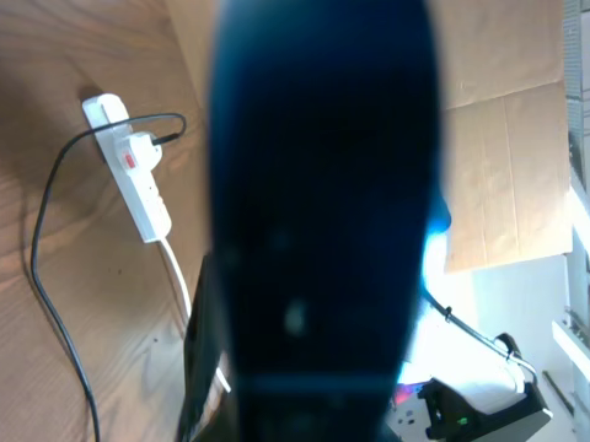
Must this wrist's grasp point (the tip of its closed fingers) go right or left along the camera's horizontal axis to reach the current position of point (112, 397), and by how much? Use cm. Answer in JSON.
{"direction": "left", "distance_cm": 20.3}

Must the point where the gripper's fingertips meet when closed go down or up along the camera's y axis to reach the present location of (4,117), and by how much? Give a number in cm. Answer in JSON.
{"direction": "up", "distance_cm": 13.4}

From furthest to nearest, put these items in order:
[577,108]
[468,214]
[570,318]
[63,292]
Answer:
[570,318], [577,108], [468,214], [63,292]

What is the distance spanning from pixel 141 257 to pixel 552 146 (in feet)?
2.716

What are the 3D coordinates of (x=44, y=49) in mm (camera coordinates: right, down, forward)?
(-289, -198, 462)

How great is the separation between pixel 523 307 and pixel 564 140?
118.68 inches

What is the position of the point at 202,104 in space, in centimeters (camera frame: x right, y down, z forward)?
(-21.6, -27.0, 93.2)

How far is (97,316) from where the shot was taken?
44.9 centimetres

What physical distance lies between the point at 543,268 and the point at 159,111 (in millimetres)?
3454

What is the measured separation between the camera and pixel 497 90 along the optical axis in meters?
0.799

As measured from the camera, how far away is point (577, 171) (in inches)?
103.75

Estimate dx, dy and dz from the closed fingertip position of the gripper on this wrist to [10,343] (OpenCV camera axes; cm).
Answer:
(-24.2, 7.0, 24.4)

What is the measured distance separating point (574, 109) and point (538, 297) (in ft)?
5.308

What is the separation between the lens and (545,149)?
830 mm

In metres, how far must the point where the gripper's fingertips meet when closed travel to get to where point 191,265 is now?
0.633

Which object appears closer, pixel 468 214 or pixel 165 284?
pixel 165 284

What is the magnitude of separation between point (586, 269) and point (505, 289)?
59.8cm

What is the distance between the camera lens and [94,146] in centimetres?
51.1

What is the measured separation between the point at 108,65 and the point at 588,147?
2896 millimetres

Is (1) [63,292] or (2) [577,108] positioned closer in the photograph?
(1) [63,292]

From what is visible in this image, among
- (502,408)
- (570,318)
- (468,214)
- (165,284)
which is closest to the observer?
(502,408)

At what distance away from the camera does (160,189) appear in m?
0.653

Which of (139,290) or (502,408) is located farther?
(139,290)

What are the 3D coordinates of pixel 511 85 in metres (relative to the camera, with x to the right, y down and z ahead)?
(0.437, -0.274, 0.791)

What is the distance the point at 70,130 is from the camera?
0.475 m

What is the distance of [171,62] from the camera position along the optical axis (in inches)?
32.14

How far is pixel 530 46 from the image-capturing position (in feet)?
2.493
